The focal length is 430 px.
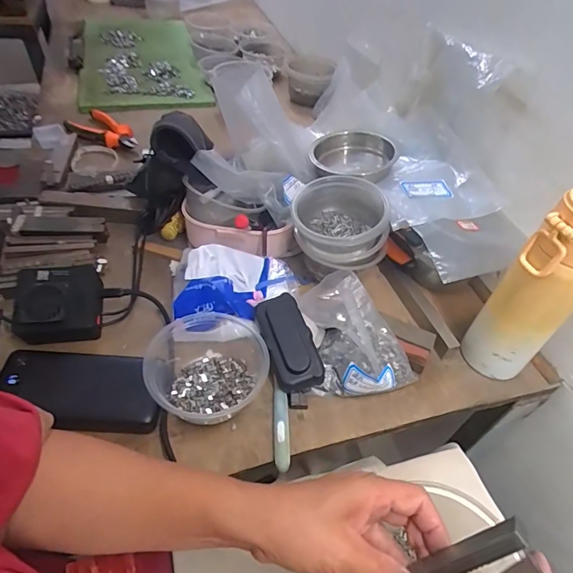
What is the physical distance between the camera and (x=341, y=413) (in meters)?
0.444

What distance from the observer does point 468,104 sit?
1.824 ft

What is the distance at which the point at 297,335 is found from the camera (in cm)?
45.5

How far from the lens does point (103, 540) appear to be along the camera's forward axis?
0.968ft

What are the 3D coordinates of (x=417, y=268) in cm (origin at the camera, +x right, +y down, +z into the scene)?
(17.0, -2.4, 55.6)

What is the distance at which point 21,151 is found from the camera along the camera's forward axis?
69.62 inches

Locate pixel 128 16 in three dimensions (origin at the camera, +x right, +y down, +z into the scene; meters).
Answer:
(-0.415, -0.710, 1.125)

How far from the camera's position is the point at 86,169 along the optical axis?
2.194ft

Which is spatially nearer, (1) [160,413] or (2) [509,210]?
(1) [160,413]

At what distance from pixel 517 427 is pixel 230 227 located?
0.456 metres

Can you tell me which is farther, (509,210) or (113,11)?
(113,11)

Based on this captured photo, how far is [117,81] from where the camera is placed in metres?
0.849

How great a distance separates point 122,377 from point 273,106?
0.378m

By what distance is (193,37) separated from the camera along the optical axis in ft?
3.371

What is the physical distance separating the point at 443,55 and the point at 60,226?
1.785 feet

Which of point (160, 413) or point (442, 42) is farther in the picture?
point (442, 42)

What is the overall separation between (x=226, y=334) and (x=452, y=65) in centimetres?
45.5

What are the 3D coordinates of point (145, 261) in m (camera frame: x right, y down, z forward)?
(-0.184, -0.033, 0.557)

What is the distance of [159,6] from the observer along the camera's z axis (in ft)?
3.549

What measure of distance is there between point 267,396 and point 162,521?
182 millimetres

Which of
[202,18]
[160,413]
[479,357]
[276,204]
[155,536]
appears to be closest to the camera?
[155,536]

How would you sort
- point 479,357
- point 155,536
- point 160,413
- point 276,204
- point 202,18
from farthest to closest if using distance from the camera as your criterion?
1. point 202,18
2. point 276,204
3. point 479,357
4. point 160,413
5. point 155,536

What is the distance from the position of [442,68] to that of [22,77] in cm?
180.6
